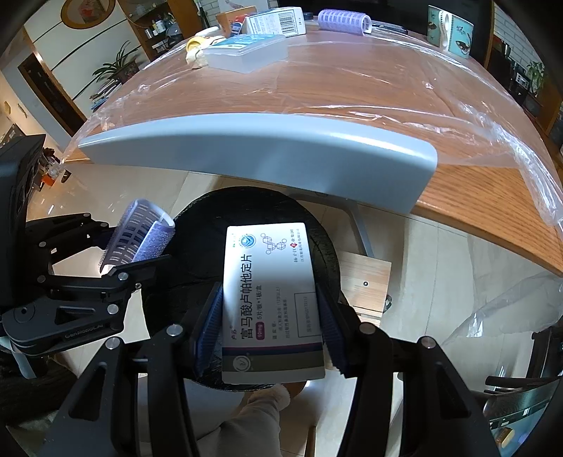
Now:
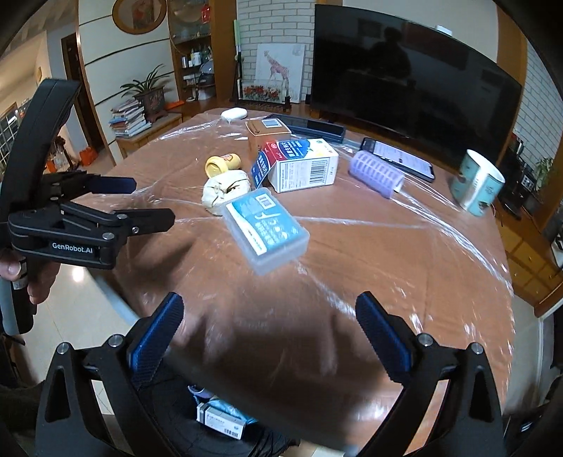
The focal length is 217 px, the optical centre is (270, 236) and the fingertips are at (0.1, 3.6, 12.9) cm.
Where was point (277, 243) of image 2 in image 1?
[255, 42]
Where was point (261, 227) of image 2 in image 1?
[240, 41]
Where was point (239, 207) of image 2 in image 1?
[219, 44]
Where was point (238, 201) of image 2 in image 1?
[217, 43]
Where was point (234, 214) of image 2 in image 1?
[214, 47]
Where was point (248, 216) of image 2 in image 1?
[227, 43]
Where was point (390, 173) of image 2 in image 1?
[354, 15]
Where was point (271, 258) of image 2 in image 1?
[252, 50]
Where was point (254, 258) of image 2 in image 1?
[236, 53]
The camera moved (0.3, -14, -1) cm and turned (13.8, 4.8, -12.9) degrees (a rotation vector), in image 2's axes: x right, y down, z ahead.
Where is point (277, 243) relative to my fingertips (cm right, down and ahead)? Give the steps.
Same point in image 1: (255, 42)
Lens distortion: too large to triangulate
Depth ≈ 17.9 cm
Right of the camera = (x - centre x) × depth / focal length = (277 - 270) × 17.9 / 217 = 0.6 cm
Down from the camera = (y - centre y) × depth / focal length = (243 - 236) × 17.9 / 217 = 0.6 cm
From the fingertips = (right, down, depth) - fingertips = (0.6, 0.6, 17.9) - (0.1, 3.6, 12.9) = (0.5, -3.0, 5.0) cm
Between the fingers? no
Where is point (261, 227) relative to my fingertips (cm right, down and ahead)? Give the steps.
Same point in image 1: (240, 41)
Lens distortion: too large to triangulate
Depth ≈ 18.9 cm
Right of the camera = (x - centre x) × depth / focal length = (261 - 270) × 18.9 / 217 = -0.8 cm
Down from the camera = (y - centre y) × depth / focal length = (227 - 236) × 18.9 / 217 = -0.8 cm
From the fingertips = (right, down, depth) - fingertips = (-0.8, -0.8, 18.9) - (0.1, 3.6, 12.9) = (-0.9, -4.4, 6.0) cm
Between the fingers? no
